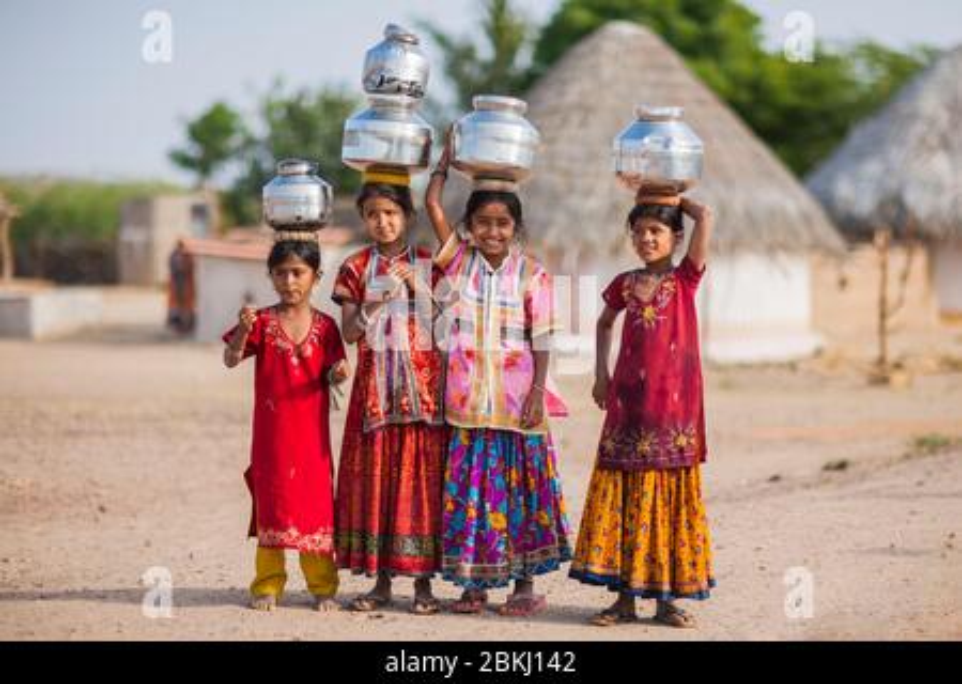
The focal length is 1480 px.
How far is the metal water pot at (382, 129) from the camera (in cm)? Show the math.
Edges: (342, 135), (433, 135)
Physical span: about 30.0 cm
Span in the image = 433 - 342 = 91 px
Distance = focal length * physical span / span in the image = 1480 * 30.0 / 91 = 487.9 cm
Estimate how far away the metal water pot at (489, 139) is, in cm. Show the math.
Edges: (495, 95), (495, 183)
Physical span: about 28.1 cm
Span in the image = 183 - 95 = 88 px
Distance = focal length * physical span / span in the image = 1480 * 28.1 / 88 = 472.6 cm
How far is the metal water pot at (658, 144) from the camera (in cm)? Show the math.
Edges: (613, 150), (704, 150)
Physical span: about 29.3 cm
Span in the image = 704 - 613 = 91 px
Distance = focal length * physical span / span in the image = 1480 * 29.3 / 91 = 476.5 cm
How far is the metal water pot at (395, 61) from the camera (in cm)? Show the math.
Edges: (394, 23), (394, 96)
Physical span: about 24.4 cm
Span in the image = 96 - 23 = 73 px
Distance = focal length * physical span / span in the image = 1480 * 24.4 / 73 = 494.7 cm
